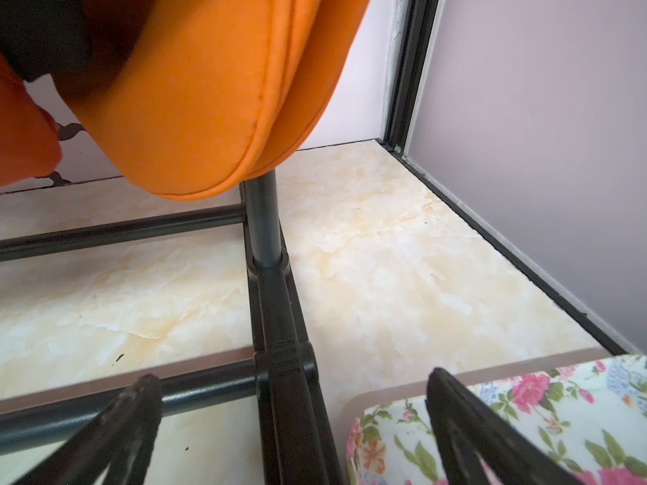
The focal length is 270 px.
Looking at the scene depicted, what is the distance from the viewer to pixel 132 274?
246mm

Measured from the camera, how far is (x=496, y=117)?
1.144ft

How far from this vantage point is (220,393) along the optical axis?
168mm

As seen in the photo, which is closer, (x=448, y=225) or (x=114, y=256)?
(x=114, y=256)

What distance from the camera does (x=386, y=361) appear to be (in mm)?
206

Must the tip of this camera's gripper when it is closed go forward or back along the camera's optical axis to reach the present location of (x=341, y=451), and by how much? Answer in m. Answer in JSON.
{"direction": "forward", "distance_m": 0.070}

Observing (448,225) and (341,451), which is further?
(448,225)

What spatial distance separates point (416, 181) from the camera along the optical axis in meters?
0.395

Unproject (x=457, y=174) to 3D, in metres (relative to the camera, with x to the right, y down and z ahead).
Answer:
(0.191, -0.093, 0.415)

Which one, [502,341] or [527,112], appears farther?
[527,112]

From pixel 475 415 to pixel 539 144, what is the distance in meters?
0.328

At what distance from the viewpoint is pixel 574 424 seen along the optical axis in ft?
0.605

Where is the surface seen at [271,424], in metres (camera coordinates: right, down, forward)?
(-0.030, 0.094, 0.152)

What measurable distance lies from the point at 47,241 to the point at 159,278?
0.146 meters

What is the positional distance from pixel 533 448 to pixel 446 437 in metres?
0.023

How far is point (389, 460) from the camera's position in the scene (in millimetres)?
163

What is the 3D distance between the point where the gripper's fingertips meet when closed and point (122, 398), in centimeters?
5.7

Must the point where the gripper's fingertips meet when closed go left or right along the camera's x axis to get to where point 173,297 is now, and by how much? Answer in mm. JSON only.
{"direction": "left", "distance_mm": 129}

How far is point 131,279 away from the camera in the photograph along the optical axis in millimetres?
241

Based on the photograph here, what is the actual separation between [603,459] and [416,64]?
1.476 ft

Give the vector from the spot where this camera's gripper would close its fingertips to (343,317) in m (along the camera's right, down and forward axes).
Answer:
(0.021, 0.009, 0.132)

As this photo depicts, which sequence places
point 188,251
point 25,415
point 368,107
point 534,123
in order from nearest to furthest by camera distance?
point 25,415 → point 188,251 → point 534,123 → point 368,107

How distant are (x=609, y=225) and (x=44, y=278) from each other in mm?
533

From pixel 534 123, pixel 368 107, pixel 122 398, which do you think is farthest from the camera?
pixel 368 107

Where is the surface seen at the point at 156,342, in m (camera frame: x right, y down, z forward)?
(-0.131, 0.073, 0.201)

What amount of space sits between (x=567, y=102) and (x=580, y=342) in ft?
0.675

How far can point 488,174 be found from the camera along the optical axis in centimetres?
37.4
